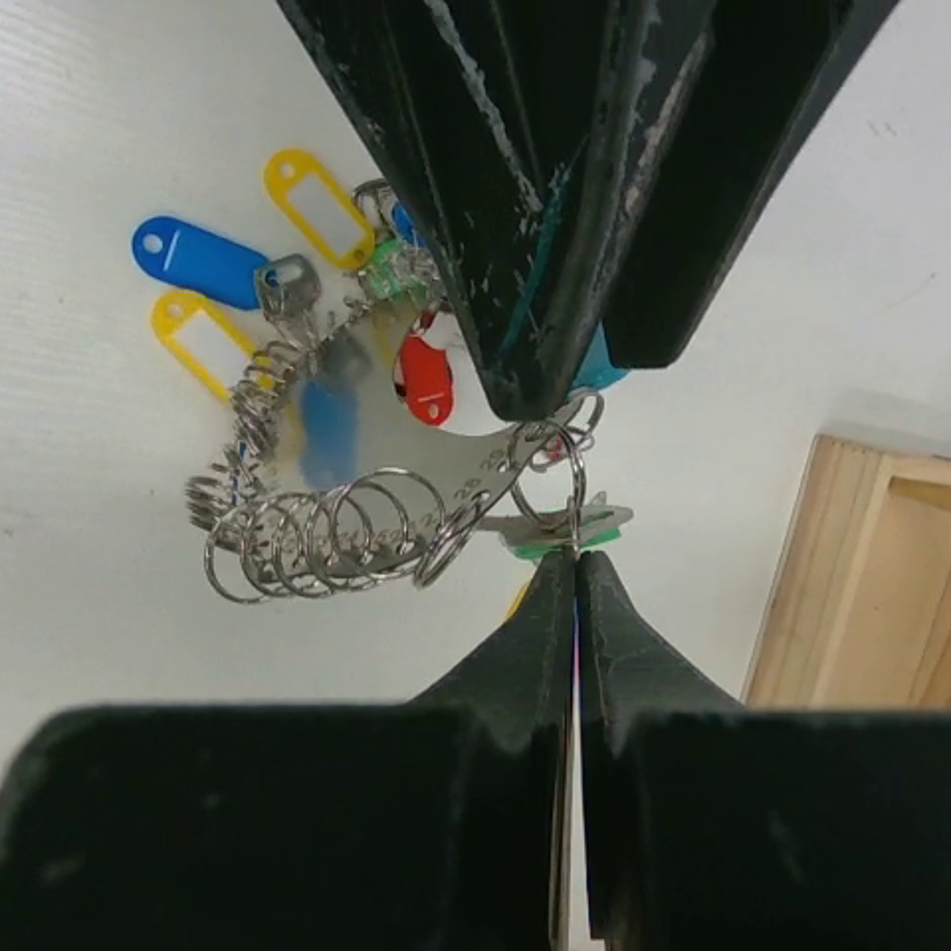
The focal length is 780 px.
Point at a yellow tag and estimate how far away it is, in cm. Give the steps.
Location: (300, 183)
Edge pixels: (299, 227), (342, 189)
Span in pixels = √((342 − 299)² + (227 − 189)²) = 57 px
True span ≈ 2.2 cm
Distance from the camera = focal length × true span / span in pixels = 780 × 2.2 / 57 = 30.1 cm
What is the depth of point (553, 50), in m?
0.089
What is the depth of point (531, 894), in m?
0.062
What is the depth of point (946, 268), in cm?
53.0
